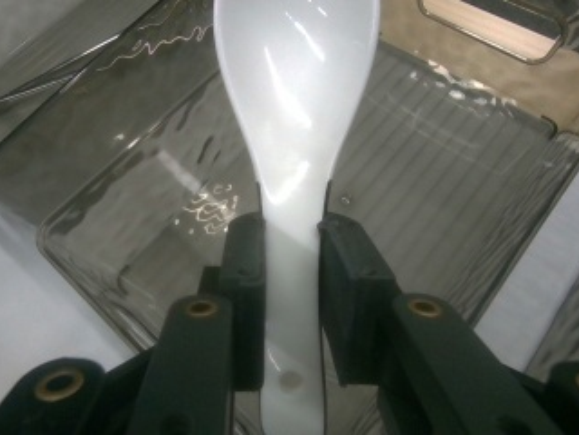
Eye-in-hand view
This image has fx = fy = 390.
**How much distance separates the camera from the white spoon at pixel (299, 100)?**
About 88 millimeters

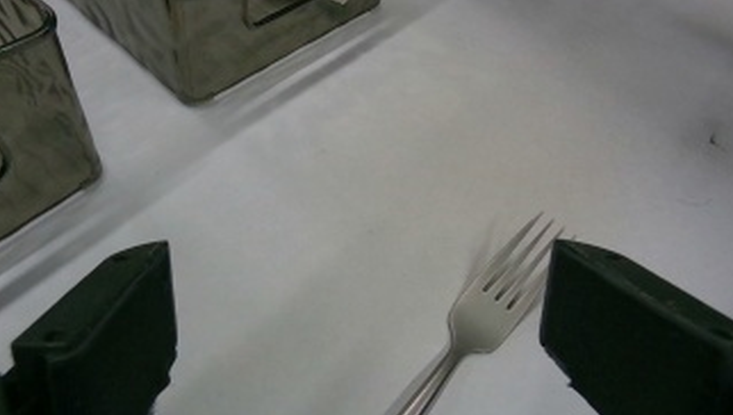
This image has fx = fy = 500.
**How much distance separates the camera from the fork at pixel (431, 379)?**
About 187 millimeters

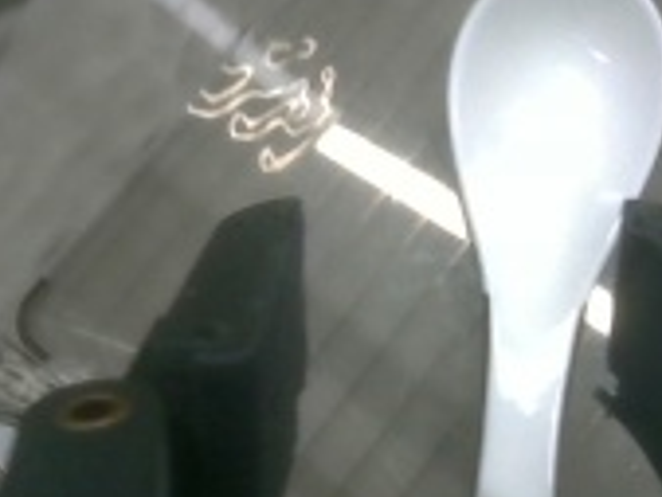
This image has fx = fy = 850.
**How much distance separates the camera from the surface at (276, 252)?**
About 90 millimeters

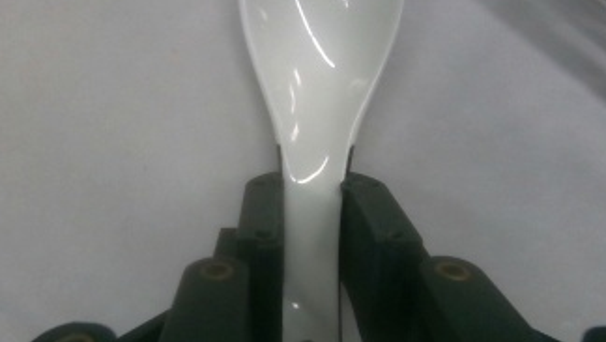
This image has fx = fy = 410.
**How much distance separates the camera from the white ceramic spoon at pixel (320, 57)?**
About 90 millimeters

